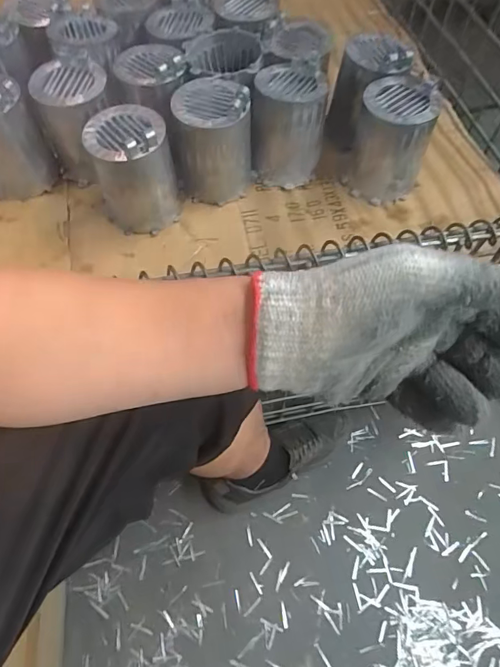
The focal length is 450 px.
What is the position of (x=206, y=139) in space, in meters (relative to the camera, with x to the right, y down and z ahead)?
(-0.045, -0.203, 0.471)

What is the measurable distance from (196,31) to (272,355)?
0.494 meters

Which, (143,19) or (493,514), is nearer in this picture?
(143,19)

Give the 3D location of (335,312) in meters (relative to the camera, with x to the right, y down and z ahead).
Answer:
(0.044, -0.011, 0.232)

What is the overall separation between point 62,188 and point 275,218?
0.281 meters

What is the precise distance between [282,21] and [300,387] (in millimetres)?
493

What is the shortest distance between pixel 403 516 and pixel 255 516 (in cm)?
24.7

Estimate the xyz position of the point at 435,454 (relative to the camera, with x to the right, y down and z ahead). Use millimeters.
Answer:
(326, 214, 792)

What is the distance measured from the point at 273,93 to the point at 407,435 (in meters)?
0.601

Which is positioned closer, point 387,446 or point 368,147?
point 368,147

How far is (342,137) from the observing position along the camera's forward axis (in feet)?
2.041

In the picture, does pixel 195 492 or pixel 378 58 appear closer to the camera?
pixel 378 58

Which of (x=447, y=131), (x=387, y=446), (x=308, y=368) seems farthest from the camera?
(x=387, y=446)

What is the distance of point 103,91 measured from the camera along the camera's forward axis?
50.1 centimetres

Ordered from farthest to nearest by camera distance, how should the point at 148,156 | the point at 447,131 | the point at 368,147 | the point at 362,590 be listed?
the point at 362,590 → the point at 447,131 → the point at 368,147 → the point at 148,156

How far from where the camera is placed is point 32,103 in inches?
19.94

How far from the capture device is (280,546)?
74.2cm

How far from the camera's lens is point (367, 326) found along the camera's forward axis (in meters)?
0.230

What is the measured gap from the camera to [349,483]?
2.558 feet

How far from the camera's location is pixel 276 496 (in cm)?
77.5

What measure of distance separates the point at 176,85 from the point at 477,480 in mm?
754

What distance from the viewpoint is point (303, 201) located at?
1.853 feet

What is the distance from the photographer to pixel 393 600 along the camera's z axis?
0.697 metres
